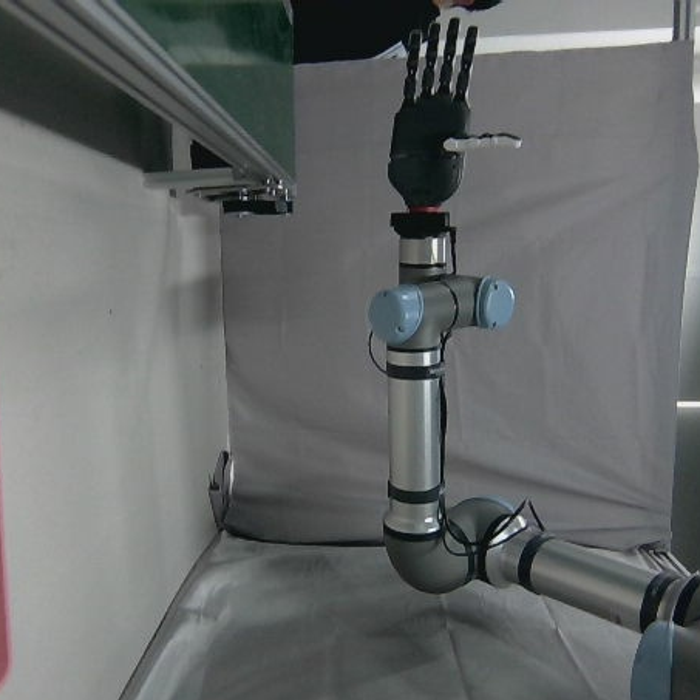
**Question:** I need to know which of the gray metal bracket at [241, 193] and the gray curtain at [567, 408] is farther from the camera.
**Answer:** the gray curtain

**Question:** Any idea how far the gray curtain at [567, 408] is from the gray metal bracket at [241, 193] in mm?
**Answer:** around 798 millimetres

